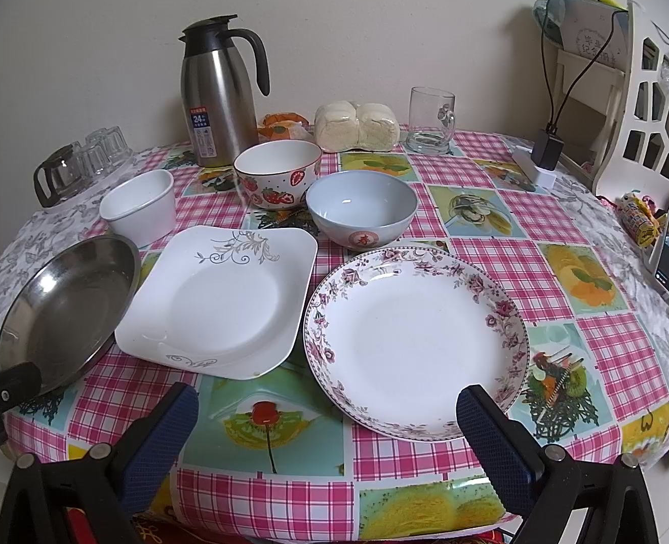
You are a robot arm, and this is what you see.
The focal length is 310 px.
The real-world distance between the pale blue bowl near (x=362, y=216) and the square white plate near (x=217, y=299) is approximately eighteen centimetres.
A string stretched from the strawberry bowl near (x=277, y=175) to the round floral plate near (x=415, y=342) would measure twenty-three centimetres.
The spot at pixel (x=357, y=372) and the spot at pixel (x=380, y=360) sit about two centimetres from each other.
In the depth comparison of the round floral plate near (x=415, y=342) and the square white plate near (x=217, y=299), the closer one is the round floral plate.
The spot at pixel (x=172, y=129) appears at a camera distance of sixty-four centimetres.
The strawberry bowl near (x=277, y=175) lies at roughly thirty-four centimetres from the camera.
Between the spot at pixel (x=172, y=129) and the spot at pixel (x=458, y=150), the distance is sixty-five centimetres.
